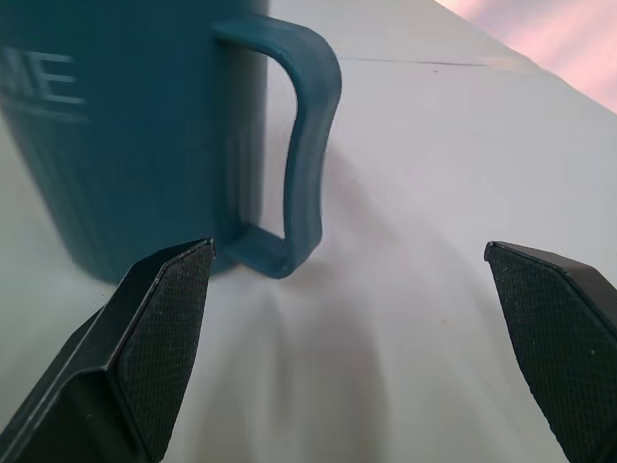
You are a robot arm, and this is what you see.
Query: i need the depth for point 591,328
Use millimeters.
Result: 65
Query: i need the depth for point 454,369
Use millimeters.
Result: 129
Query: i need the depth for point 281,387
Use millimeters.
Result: 121
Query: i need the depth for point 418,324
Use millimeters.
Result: 142
